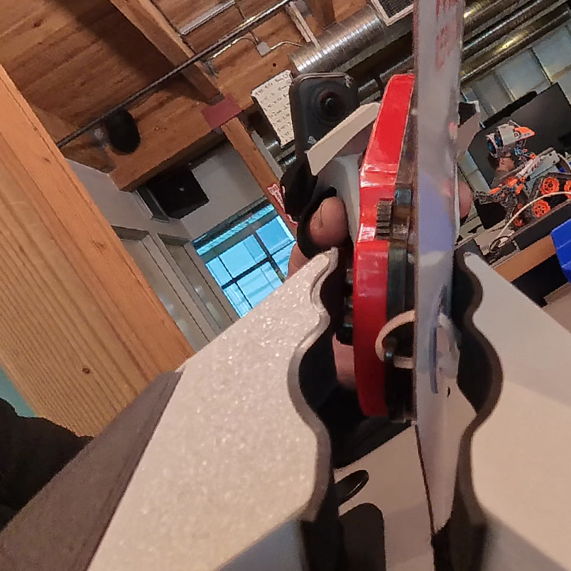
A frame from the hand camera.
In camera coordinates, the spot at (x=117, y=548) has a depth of 2.8 inches.
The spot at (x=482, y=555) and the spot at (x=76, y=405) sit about 33.2 inches from each other.
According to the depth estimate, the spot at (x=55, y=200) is 35.0 inches from the camera.
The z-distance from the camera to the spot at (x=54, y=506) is 3.0 inches.
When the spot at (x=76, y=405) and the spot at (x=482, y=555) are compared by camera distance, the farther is the spot at (x=76, y=405).
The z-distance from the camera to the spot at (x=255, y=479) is 3.0 inches.
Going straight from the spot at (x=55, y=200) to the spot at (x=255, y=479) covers 34.5 inches.
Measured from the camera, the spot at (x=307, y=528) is 2.7 inches away.
